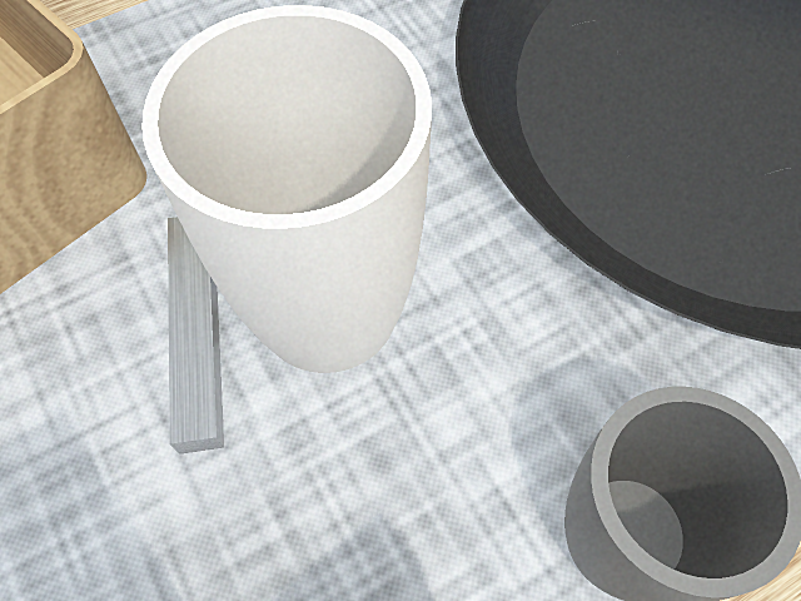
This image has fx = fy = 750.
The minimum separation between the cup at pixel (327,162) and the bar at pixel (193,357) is 0.5 inches.
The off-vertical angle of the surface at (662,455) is 6 degrees.
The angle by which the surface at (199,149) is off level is 89 degrees.
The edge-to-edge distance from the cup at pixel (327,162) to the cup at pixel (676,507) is 2.9 inches.
